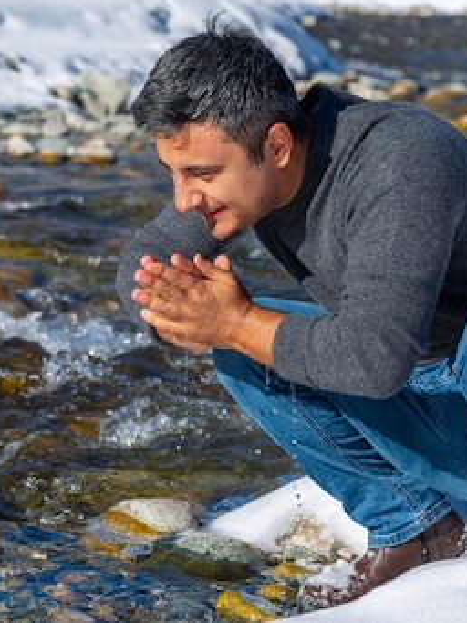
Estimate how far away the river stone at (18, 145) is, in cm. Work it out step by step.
Edge pixels: (2, 147), (35, 147)
Actual size: about 18.3 cm
Size in the image = 35 - 2 = 33 px
Focal length: about 1520 px
Depth = focal length * actual size / size in the image = 1520 * 18.3 / 33 = 842.9 cm
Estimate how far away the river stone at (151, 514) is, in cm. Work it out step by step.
Edge pixels: (103, 516), (200, 517)
Actual size: about 20.2 cm
Size in the image = sqrt((200 - 103)^2 + (517 - 516)^2) = 97 px
Depth = focal length * actual size / size in the image = 1520 * 20.2 / 97 = 316.5 cm
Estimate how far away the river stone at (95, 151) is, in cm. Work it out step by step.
Edge pixels: (68, 154), (115, 154)
Actual size: about 26.3 cm
Size in the image = 115 - 68 = 47 px
Depth = focal length * actual size / size in the image = 1520 * 26.3 / 47 = 850.6 cm
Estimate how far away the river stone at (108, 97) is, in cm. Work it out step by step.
Edge pixels: (79, 94), (130, 94)
Actual size: about 35.3 cm
Size in the image = 130 - 79 = 51 px
Depth = focal length * actual size / size in the image = 1520 * 35.3 / 51 = 1052.1 cm
